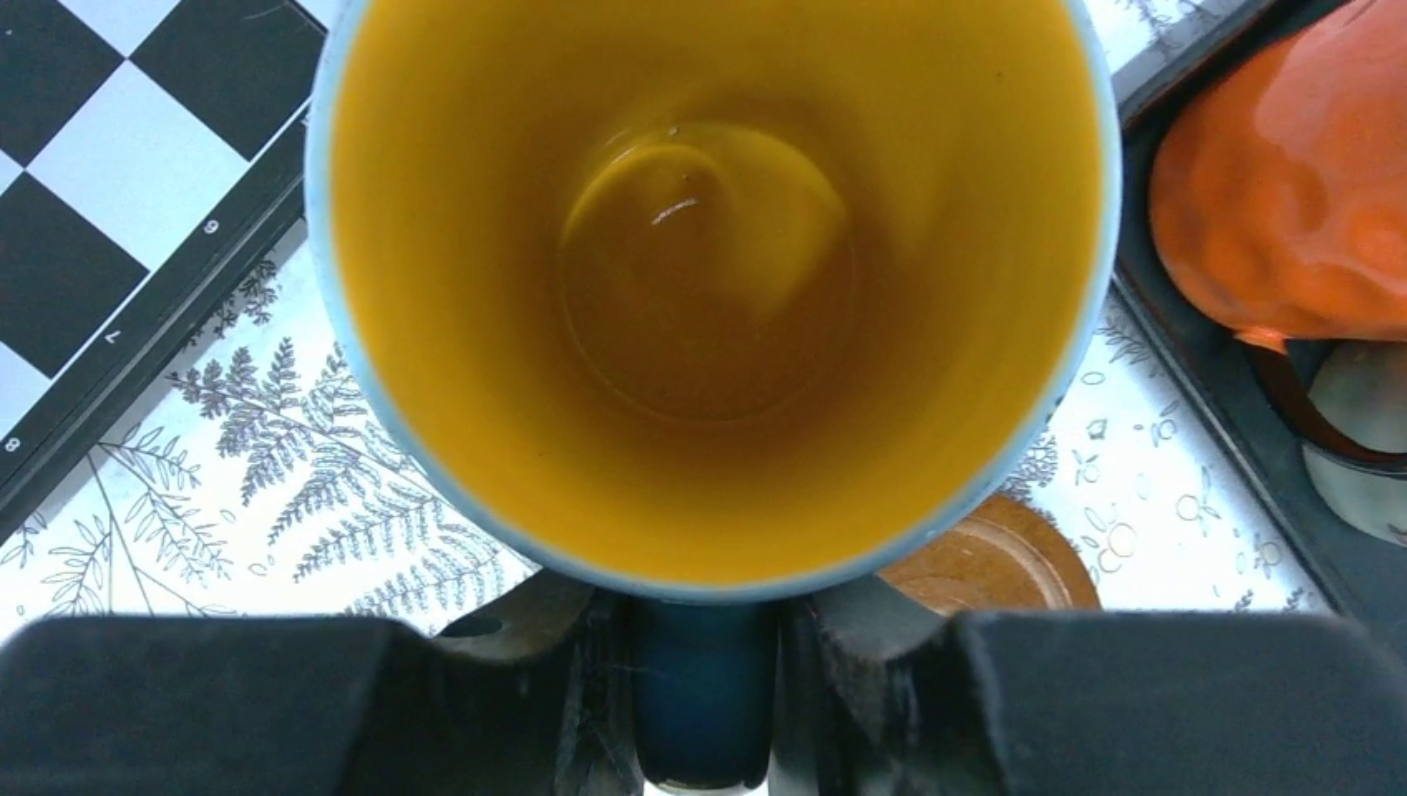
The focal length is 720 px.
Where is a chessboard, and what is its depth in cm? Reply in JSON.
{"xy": [153, 87], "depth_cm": 17.0}
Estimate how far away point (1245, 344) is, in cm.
20.7
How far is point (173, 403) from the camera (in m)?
0.19
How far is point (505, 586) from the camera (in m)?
0.21
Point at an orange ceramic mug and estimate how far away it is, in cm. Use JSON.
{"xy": [710, 228], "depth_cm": 13.5}
